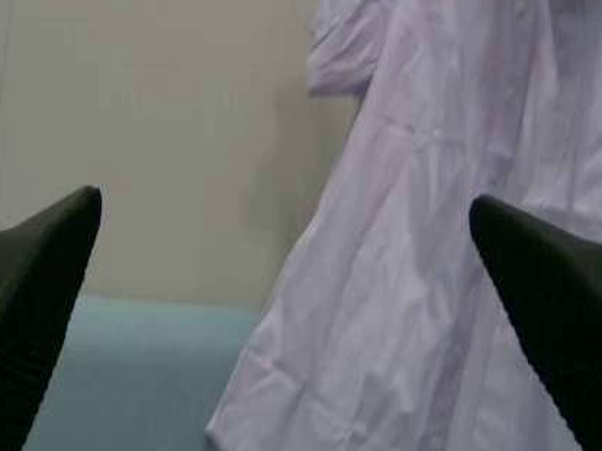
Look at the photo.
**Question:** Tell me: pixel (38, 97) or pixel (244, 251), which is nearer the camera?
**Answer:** pixel (38, 97)

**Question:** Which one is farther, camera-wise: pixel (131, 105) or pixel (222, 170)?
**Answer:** pixel (222, 170)

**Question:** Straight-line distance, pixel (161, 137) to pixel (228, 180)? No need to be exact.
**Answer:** 0.12 meters

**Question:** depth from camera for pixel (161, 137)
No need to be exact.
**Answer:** 0.63 meters

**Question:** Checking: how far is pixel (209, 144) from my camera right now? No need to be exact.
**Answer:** 0.68 meters

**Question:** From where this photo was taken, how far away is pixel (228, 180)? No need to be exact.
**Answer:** 0.71 meters

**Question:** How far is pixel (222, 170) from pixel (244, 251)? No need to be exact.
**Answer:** 0.10 meters

